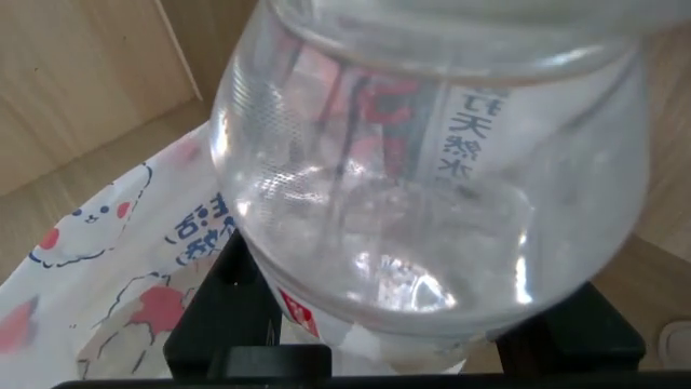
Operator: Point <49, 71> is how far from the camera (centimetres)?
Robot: 39.7 centimetres
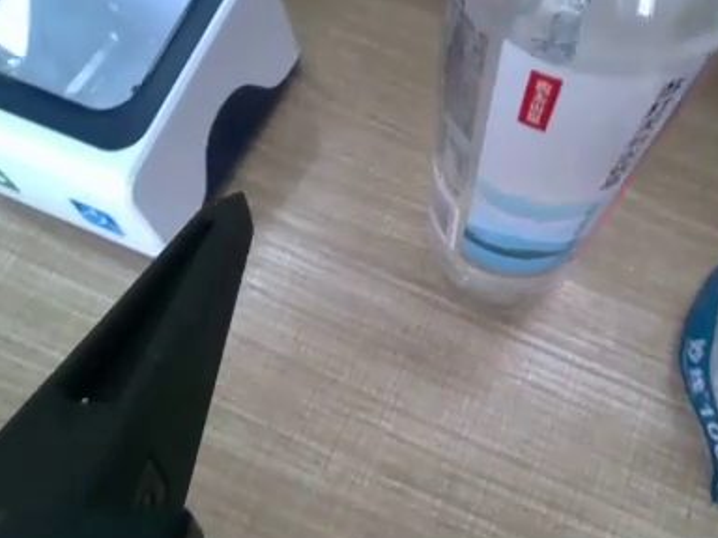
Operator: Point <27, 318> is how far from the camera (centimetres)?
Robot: 25.4 centimetres
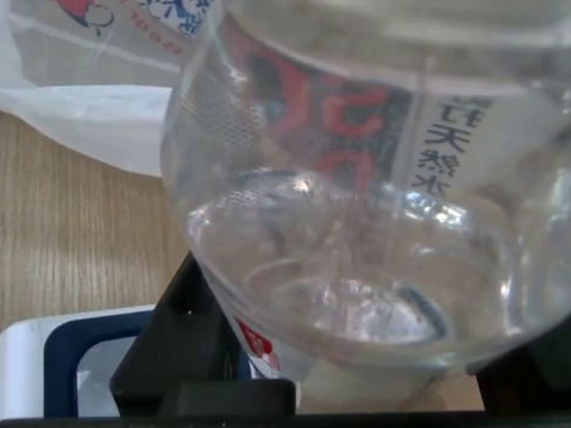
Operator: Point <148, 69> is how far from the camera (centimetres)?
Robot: 35.7 centimetres
